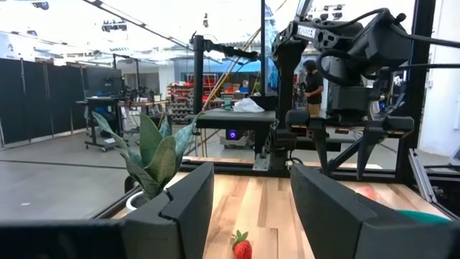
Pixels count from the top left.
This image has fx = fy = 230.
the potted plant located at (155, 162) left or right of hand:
Left.
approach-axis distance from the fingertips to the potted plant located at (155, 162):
19 centimetres.
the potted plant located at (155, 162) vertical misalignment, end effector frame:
10 centimetres down.
